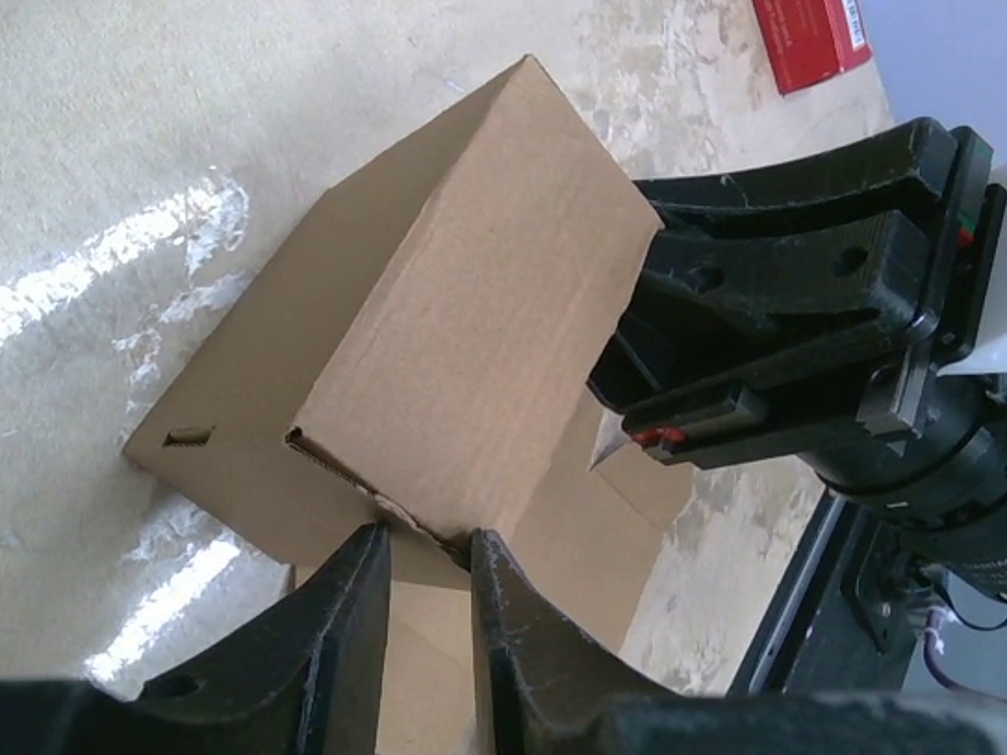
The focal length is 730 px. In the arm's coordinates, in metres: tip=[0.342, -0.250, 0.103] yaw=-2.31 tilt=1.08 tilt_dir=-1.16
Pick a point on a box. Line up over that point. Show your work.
Box: at (809, 10)
Going straight down, the gripper lands at: (428, 539)
Offset right in the image: about 0.314 m
Offset up in the image: about 0.291 m
Image right, in the arm's axes = (cos(yaw), sin(yaw)) = (cos(-2.31), sin(-2.31)) = (-0.674, -0.739)
Image up, in the arm's axes = (-sin(yaw), cos(yaw)) = (0.739, -0.674)
Move = offset right * image right + offset up * image up = 0.314 * (-0.674, -0.739) + 0.291 * (0.739, -0.674) = (0.003, -0.428) m
Target = tip + move = (0.342, -0.250) + (0.003, -0.428) = (0.345, -0.678) m
Distance to move = sqrt(0.003^2 + (-0.428)^2) = 0.428 m
Lined up to begin with (within 0.02 m)? 0.428 >= 0.02, so no
